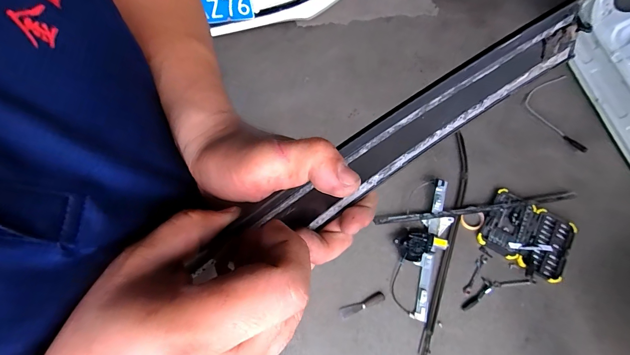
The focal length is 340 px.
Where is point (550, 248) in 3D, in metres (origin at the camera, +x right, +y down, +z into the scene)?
(0.877, 0.266, 1.270)

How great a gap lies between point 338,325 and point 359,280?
176mm

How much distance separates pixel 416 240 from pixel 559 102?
3.141 ft

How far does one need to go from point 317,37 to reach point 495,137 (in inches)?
40.07

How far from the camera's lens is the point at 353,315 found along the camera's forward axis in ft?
3.992

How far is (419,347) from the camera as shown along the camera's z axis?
1154mm

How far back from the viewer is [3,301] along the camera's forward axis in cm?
14.1

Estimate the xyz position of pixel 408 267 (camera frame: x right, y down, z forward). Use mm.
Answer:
(346, 329, 1255)

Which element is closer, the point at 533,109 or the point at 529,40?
the point at 529,40

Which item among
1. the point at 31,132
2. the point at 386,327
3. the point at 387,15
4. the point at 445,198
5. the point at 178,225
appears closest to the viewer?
the point at 31,132

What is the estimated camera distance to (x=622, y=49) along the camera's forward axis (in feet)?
4.613

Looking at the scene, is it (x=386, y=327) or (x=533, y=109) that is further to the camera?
(x=533, y=109)

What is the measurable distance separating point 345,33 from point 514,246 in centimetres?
129.9

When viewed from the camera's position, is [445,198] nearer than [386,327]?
No

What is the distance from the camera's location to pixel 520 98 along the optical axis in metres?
1.460

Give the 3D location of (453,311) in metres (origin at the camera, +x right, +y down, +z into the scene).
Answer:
(0.490, 0.474, 1.204)

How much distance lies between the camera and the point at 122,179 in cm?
19.0

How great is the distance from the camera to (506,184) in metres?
1.391

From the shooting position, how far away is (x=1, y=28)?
0.451 ft

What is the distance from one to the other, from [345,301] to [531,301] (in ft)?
2.163

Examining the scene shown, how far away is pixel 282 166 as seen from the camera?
0.183 metres

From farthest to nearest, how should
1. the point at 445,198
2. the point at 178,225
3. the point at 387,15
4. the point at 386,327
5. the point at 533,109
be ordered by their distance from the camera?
the point at 387,15
the point at 533,109
the point at 445,198
the point at 386,327
the point at 178,225

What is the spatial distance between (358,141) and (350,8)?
183.6 cm
